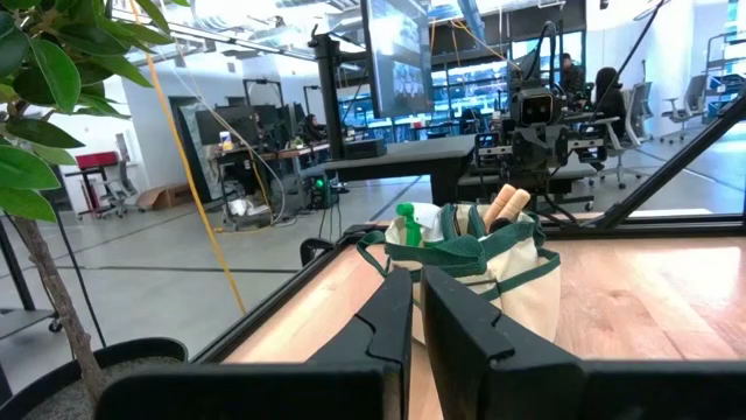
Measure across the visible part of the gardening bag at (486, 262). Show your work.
Actual size ≈ 18.2 cm
Edge pixels: (372, 231), (559, 283)
Apparent size = √((559 - 372)² + (283 - 231)²) = 194 px
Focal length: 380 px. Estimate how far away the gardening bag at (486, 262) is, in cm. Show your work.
Depth = focal length × actual size / apparent size = 380 × 18.2 / 194 = 35.6 cm
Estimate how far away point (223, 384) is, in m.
0.036
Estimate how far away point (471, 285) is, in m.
0.311
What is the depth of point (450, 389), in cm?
7.8
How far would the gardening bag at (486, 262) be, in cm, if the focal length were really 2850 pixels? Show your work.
Depth = focal length × actual size / apparent size = 2850 × 18.2 / 194 = 267.4 cm
